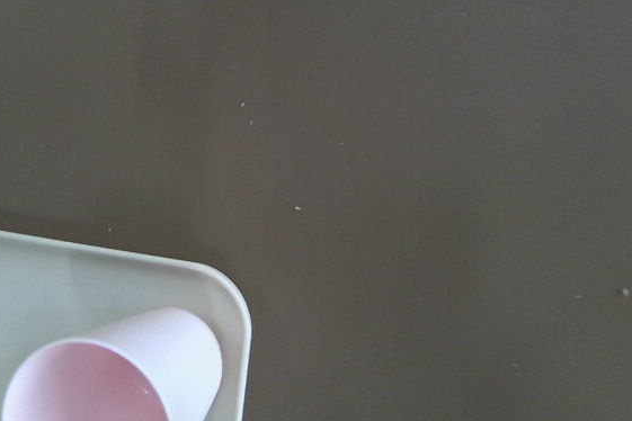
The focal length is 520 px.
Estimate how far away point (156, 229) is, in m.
0.286
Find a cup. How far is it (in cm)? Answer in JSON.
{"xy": [144, 372], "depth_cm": 20.0}
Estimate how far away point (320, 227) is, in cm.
26.4
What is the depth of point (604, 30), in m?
0.232
